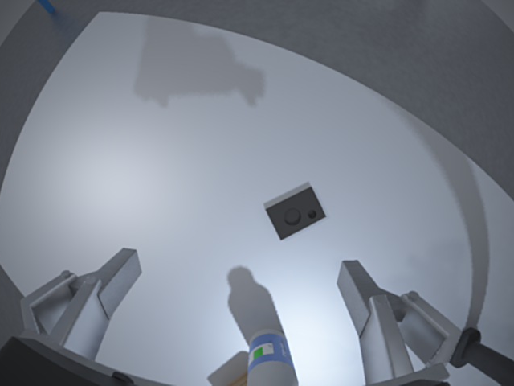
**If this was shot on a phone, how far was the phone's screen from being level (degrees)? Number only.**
7

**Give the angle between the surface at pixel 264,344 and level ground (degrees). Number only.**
90

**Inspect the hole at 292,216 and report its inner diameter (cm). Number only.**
2.2

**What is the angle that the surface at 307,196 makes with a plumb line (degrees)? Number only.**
90

